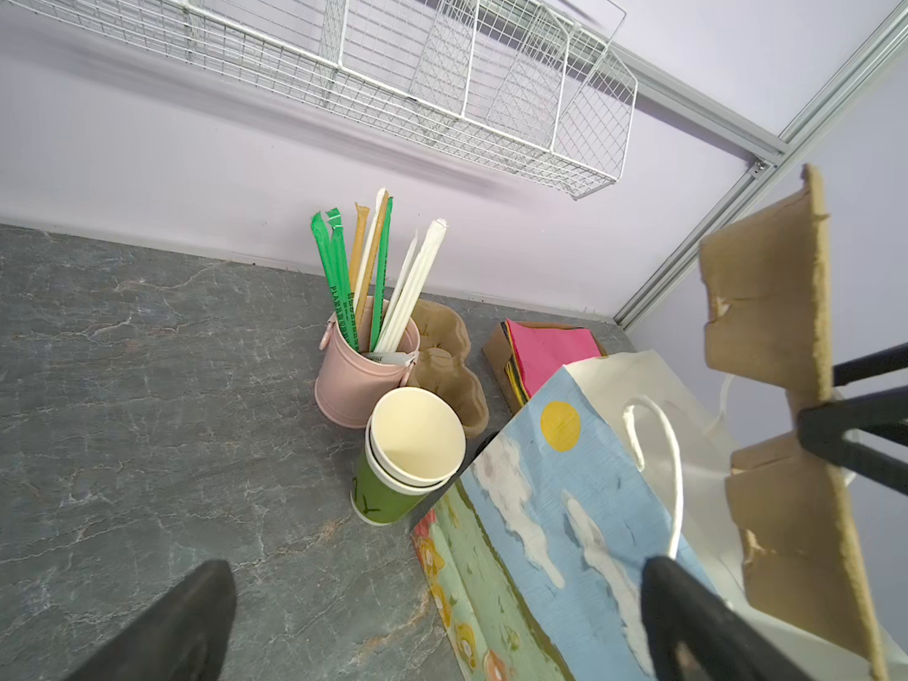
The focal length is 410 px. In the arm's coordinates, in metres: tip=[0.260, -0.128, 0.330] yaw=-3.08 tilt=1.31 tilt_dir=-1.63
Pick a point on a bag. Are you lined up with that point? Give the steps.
Bag: at (566, 497)
Going straight down, the gripper lands: below the picture
Offset right in the picture: about 0.138 m
Offset up in the picture: about 0.097 m
Picture right, in the arm's axes = (cos(yaw), sin(yaw)) = (cos(-3.08), sin(-3.08)) = (-0.998, -0.062)
Picture up, in the arm's axes = (-sin(yaw), cos(yaw)) = (0.062, -0.998)
Move = offset right * picture right + offset up * picture up = 0.138 * (-0.998, -0.062) + 0.097 * (0.062, -0.998) = (-0.132, -0.105) m
Target = tip + move = (0.260, -0.128) + (-0.132, -0.105) = (0.128, -0.233) m
Distance to move = sqrt((-0.132)^2 + (-0.105)^2) = 0.169 m
Lined up (within 0.02 m)? 0.169 >= 0.02, so no
